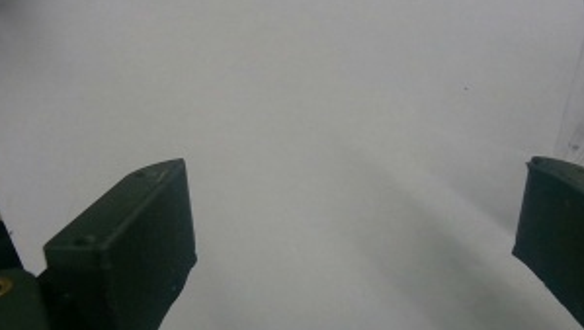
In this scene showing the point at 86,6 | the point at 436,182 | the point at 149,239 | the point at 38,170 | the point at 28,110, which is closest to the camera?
the point at 149,239

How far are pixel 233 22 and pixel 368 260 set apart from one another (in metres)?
0.156

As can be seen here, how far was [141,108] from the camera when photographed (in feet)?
0.760

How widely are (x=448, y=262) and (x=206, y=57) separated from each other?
0.163 metres

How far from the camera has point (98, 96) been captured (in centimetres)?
25.0

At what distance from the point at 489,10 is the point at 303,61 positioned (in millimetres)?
84

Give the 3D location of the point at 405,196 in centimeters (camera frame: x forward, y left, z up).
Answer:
(15.1, -4.1, -1.1)

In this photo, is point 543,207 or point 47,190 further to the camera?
point 47,190

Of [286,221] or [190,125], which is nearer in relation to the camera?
[286,221]

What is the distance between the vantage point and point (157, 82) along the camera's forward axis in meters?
0.237

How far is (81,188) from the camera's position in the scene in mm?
219

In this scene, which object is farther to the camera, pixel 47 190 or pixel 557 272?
pixel 47 190

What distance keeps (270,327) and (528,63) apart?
0.138 meters

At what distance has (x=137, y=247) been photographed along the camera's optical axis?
0.252 ft

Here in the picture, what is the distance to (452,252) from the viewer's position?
135 mm

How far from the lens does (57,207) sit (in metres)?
0.218

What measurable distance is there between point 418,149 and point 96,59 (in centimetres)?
20.7

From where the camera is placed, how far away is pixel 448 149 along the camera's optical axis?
0.154 meters

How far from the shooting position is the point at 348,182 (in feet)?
0.535

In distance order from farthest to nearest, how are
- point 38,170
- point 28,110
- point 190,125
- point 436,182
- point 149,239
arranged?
1. point 28,110
2. point 38,170
3. point 190,125
4. point 436,182
5. point 149,239

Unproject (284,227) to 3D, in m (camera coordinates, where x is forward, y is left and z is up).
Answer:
(0.164, 0.003, -0.024)

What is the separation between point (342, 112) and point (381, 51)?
0.114 ft

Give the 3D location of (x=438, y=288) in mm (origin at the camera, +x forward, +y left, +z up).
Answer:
(131, -47, -40)
